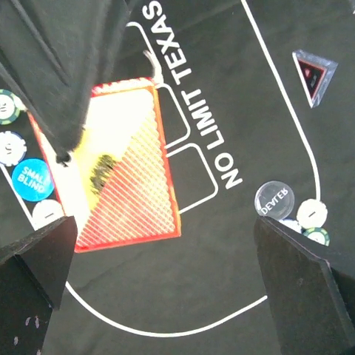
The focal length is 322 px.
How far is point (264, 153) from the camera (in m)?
0.398
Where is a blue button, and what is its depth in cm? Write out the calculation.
Pixel: (31, 180)
Edge pixels: (24, 159), (39, 201)
Size in the image = sqrt((39 - 24)**2 + (201 - 159)**2) = 45 px
True size ~ 5.1 cm
Depth = focal length * true size / size in the image = 322 * 5.1 / 45 = 36.5 cm
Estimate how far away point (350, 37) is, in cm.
39.6
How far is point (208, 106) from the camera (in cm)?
38.8
